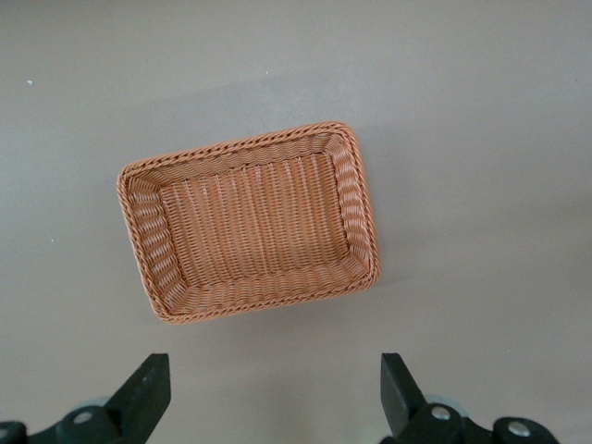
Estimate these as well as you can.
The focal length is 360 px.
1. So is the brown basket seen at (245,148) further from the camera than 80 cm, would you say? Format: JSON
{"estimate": false}
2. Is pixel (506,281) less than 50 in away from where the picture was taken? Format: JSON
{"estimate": true}
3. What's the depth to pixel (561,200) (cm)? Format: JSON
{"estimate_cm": 55.2}
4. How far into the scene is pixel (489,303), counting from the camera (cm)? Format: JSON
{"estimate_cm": 57.9}
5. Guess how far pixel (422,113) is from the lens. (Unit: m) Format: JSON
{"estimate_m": 0.534}
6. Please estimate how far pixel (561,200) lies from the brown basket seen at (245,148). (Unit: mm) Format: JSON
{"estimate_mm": 488}
